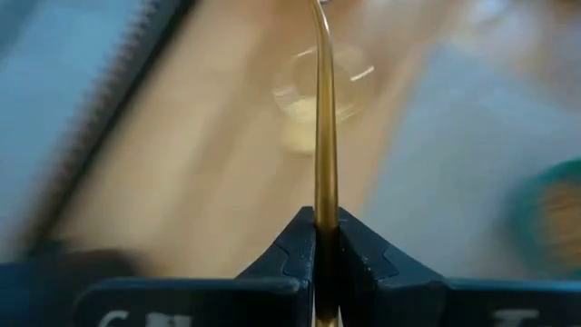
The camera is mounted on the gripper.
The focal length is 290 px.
point (373, 17) rearward offset from point (160, 274): 4.1 inches.
point (504, 162) rearward offset from point (59, 244): 2.3 inches.
point (80, 113) distance from viewpoint: 14.3 inches.
point (301, 161) range from camera: 14.6 inches.
distance camera to point (113, 108): 14.3 inches.
